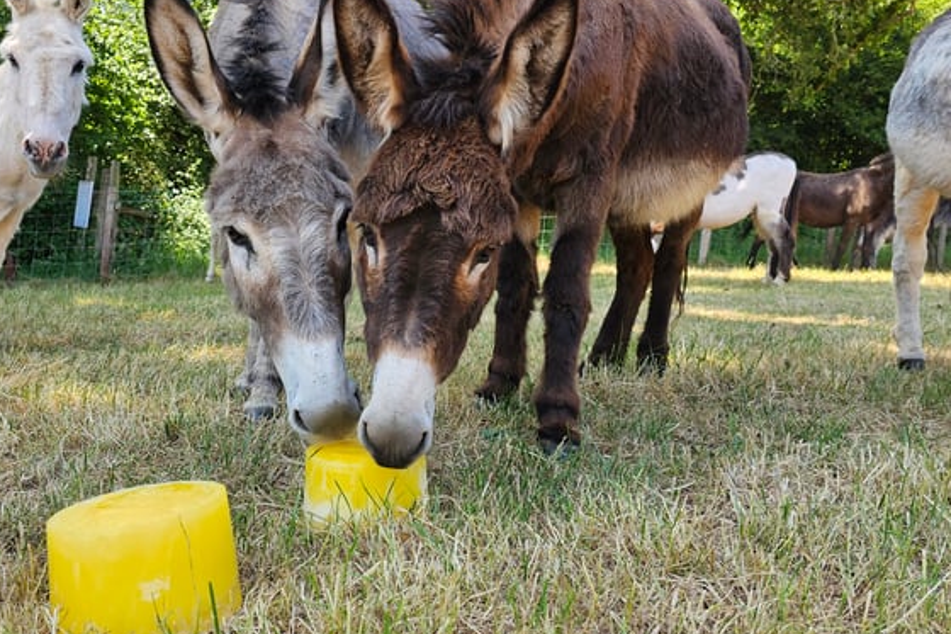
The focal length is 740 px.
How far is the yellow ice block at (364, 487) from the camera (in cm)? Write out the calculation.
Opposite edges: (302, 487), (426, 468)
Real span ≈ 30.8 cm
Span in the image = sqrt((426 - 302)^2 + (487 - 468)^2) = 125 px
Depth = focal length * real span / span in the image = 740 * 30.8 / 125 = 182.3 cm
